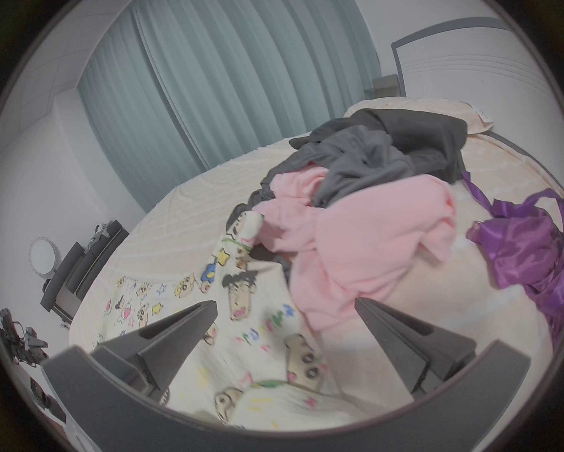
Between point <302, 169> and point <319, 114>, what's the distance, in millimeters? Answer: 1173 millimeters
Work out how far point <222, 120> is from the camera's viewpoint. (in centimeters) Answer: 108.9 centimeters
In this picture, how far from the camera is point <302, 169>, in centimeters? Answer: 18.5 centimeters
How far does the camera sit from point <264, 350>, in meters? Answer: 0.101 meters
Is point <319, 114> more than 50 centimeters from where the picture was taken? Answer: yes
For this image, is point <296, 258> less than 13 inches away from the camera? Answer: yes
